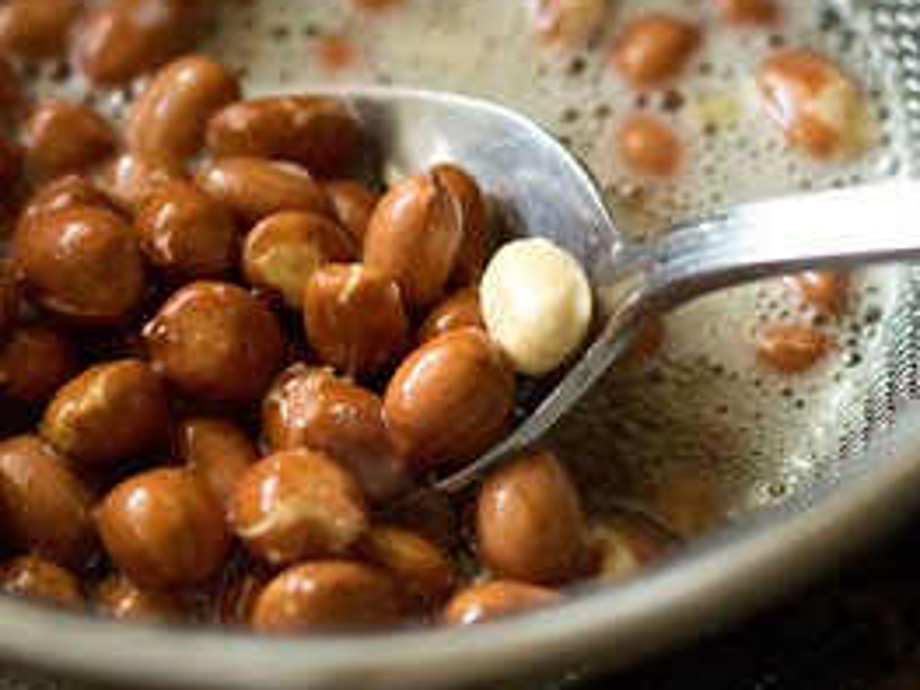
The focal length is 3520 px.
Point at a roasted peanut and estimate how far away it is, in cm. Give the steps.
Location: (327, 597)
Opposite edges: (253, 607), (397, 590)
Size in pixels = √((397 − 253)² + (607 − 590)²) = 145 px
Physical size ≈ 1.3 cm
Distance = focal length × physical size / size in pixels = 3520 × 1.3 / 145 = 31.6 cm
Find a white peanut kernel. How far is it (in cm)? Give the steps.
Location: (536, 306)
Opposite edges: (526, 239), (550, 369)
Size in pixels = √((550 − 526)² + (369 − 239)²) = 132 px
Physical size ≈ 1.2 cm
Distance = focal length × physical size / size in pixels = 3520 × 1.2 / 132 = 32.0 cm
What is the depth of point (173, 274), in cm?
33.9
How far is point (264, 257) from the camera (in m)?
0.336
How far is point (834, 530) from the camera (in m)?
0.291
